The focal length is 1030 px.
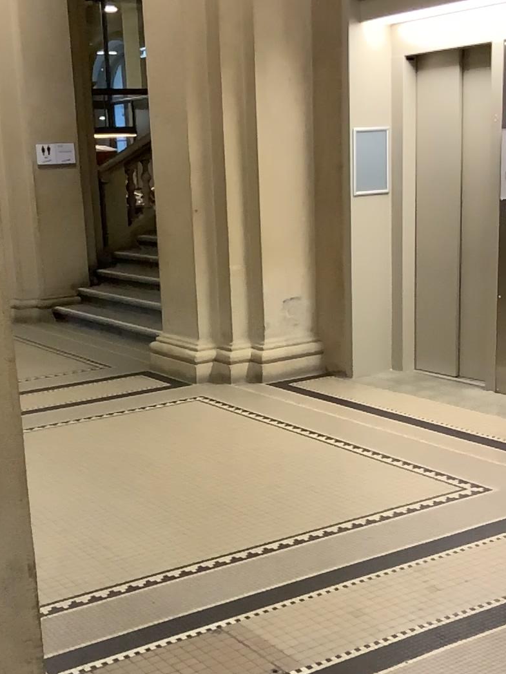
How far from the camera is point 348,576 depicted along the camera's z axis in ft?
12.9

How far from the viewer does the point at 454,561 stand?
4004mm

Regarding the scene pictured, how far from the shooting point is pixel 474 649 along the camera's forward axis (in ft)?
10.8

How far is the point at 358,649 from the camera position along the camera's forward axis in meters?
3.32

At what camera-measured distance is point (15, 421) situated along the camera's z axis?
2491mm
